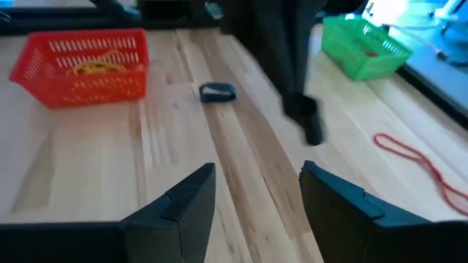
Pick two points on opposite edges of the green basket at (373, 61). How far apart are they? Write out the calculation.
Actual size ≈ 16.4 cm
Edges: (324, 23), (392, 73)
Apparent size = √((392 − 324)² + (73 − 23)²) = 84 px
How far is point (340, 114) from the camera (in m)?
0.379
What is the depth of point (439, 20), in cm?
307.2
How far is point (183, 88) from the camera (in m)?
0.377
